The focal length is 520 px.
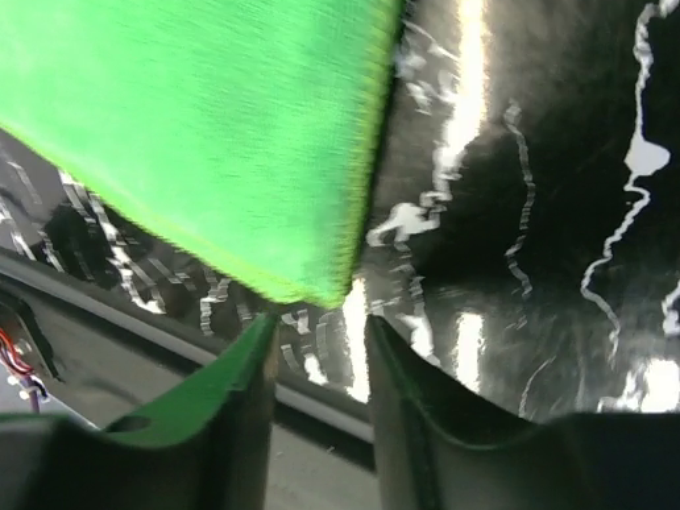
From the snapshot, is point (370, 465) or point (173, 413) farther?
point (370, 465)

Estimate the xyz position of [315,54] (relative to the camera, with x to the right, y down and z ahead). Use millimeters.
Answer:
(-6, -48, 123)

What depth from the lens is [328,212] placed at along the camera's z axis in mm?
145

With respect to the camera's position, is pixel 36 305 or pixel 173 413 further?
pixel 36 305

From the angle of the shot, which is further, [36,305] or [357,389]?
[36,305]

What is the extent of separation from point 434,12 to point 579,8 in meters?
0.028

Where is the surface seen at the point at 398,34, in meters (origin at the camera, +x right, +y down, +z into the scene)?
(0.013, -0.049, 0.116)

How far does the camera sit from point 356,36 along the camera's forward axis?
11.8cm

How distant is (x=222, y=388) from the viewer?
0.297 feet

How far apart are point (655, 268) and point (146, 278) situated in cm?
20.7

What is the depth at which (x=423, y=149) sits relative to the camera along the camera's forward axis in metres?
0.126

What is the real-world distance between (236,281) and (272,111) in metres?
0.081

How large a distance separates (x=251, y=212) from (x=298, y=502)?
0.563ft

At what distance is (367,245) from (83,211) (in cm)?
16.4

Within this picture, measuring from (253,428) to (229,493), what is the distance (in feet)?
0.084

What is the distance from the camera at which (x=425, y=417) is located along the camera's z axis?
0.076m

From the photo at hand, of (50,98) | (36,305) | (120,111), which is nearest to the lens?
(120,111)

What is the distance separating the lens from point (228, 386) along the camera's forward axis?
0.091 metres

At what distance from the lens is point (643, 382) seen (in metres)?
0.123

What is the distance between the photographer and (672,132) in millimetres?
95

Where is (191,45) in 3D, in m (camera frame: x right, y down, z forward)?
(-0.042, -0.059, 0.143)

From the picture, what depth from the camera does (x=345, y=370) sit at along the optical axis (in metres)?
0.187

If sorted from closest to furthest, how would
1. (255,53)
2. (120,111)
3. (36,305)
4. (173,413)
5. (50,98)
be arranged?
(173,413), (255,53), (120,111), (50,98), (36,305)
